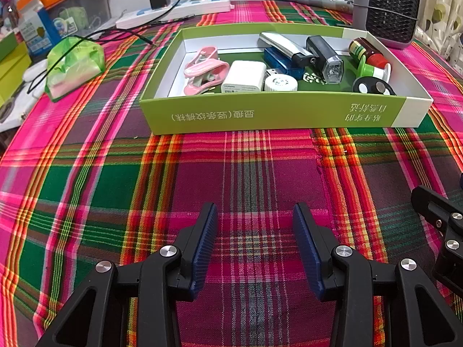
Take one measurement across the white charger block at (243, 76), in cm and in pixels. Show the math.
True size ≈ 3.2 cm
Edges: (226, 76), (265, 76)
Apparent size = 265 − 226 = 39 px
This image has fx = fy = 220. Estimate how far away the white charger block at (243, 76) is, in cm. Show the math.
Depth = focal length × true size / apparent size = 220 × 3.2 / 39 = 18.1 cm
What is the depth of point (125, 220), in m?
0.12
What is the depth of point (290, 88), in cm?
16.7
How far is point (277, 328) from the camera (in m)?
0.08
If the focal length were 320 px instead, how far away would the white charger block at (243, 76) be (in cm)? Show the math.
Depth = focal length × true size / apparent size = 320 × 3.2 / 39 = 26.3 cm
